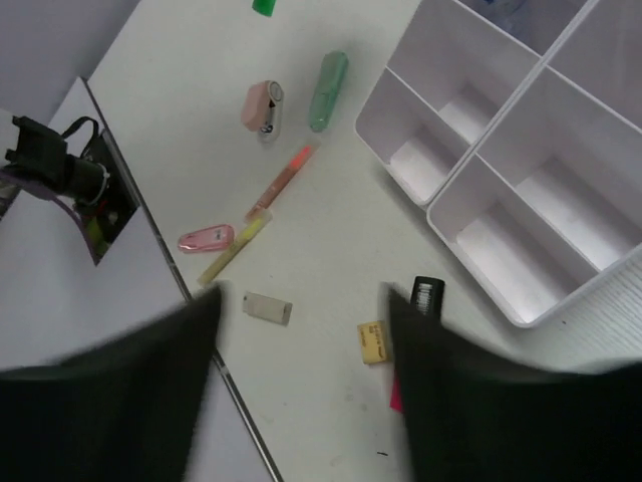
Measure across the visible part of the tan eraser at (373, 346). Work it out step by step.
Physical span ≈ 3.2 cm
Endpoints: (369, 323), (376, 362)
Span in pixels = √((376 − 369)² + (362 − 323)²) = 40 px
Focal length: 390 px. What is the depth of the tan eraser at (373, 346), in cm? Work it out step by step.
Distance = focal length × physical span / span in pixels = 390 × 3.2 / 40 = 31.2 cm
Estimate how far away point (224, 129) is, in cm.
49.7
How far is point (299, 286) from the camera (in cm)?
38.7
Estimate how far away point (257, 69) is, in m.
0.49
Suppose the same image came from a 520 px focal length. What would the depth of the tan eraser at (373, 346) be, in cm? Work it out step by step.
Distance = focal length × physical span / span in pixels = 520 × 3.2 / 40 = 41.6 cm
